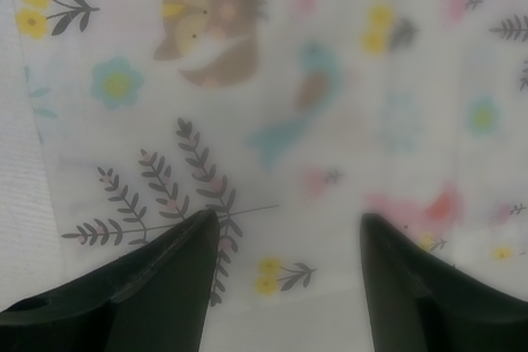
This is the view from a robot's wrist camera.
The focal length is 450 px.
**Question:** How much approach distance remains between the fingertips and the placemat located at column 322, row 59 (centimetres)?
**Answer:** 13.2 cm

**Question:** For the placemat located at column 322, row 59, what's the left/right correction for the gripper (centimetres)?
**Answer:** right 1.5 cm

